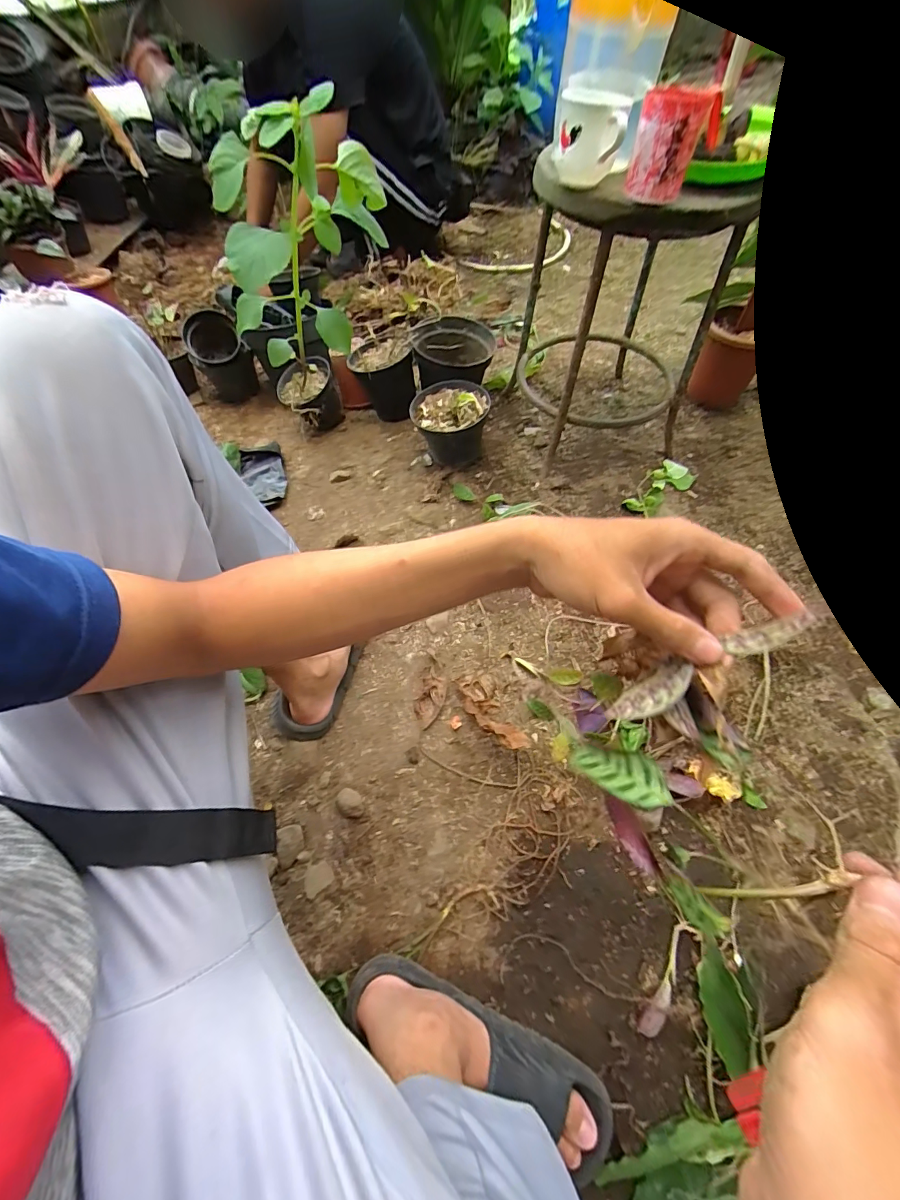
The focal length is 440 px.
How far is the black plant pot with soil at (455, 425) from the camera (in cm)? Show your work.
Opposite edges: (451, 380), (451, 470)
Real span: about 17.5 cm
Span in the image = 470 - 380 = 90 px
Depth = focal length * real span / span in the image = 440 * 17.5 / 90 = 85.6 cm
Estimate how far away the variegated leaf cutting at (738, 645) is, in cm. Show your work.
Opposite edges: (612, 721), (805, 612)
Real span: about 12.4 cm
Span in the image = sqrt((805 - 612)^2 + (721 - 612)^2) = 222 px
Depth = focal length * real span / span in the image = 440 * 12.4 / 222 = 24.6 cm
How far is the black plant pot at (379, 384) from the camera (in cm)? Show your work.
Opposite edges: (388, 336), (388, 422)
Real span: about 18.5 cm
Span in the image = 422 - 336 = 86 px
Depth = focal length * real span / span in the image = 440 * 18.5 / 86 = 94.7 cm
